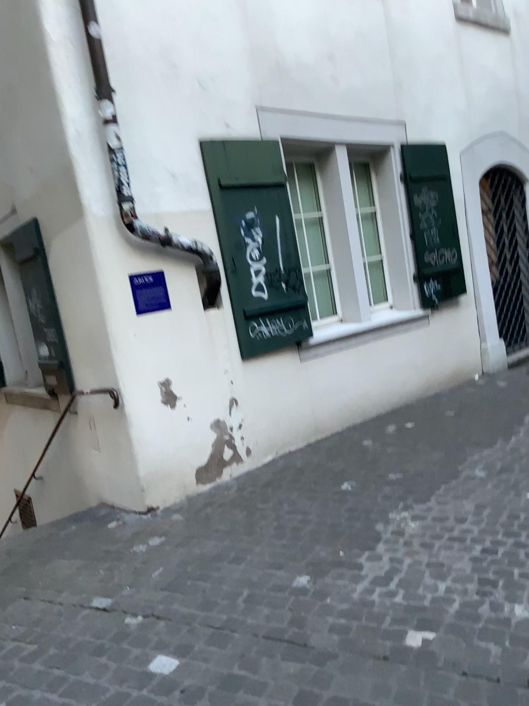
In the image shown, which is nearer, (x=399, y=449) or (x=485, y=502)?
(x=485, y=502)

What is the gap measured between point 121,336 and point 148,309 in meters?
0.28

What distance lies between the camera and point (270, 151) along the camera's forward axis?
479 cm

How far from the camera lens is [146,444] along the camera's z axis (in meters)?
3.96

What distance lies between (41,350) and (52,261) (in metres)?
0.75

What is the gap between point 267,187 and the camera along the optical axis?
4.77 m

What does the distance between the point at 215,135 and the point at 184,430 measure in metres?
2.23

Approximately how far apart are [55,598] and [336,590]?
140cm

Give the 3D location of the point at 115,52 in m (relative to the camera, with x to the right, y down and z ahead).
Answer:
(-0.98, -1.95, 3.90)

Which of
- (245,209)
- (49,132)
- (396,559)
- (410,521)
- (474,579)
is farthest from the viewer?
(245,209)

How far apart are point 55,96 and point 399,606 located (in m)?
3.52

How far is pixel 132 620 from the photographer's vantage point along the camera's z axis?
2562 millimetres

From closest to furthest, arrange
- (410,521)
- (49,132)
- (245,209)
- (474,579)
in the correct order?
(474,579)
(410,521)
(49,132)
(245,209)

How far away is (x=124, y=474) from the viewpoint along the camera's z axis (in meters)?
4.27

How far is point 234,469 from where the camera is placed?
4.47 metres

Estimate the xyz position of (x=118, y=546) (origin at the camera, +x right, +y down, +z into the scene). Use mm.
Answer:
(-850, 1179, 3445)

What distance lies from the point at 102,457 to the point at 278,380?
1496 mm

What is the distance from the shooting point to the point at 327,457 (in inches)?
175

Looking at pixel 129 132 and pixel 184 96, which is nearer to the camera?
pixel 129 132

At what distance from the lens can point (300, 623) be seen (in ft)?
7.74

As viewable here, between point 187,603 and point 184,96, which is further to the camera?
point 184,96

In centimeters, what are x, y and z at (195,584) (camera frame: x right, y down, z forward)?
(-32, 114, 280)

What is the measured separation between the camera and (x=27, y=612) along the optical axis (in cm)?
279
